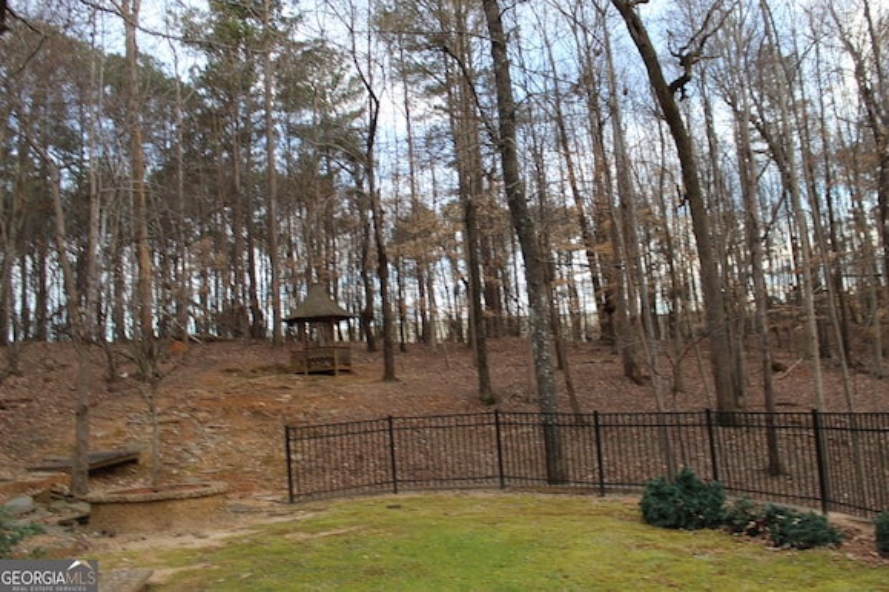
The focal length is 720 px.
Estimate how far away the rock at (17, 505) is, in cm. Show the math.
Edge pixels: (0, 509), (33, 499)
Real size ≈ 43.7 cm
Apparent size = √((33 - 0)² + (509 - 499)²) = 34 px
Depth = focal length × real size / apparent size = 720 × 43.7 / 34 = 925.4 cm
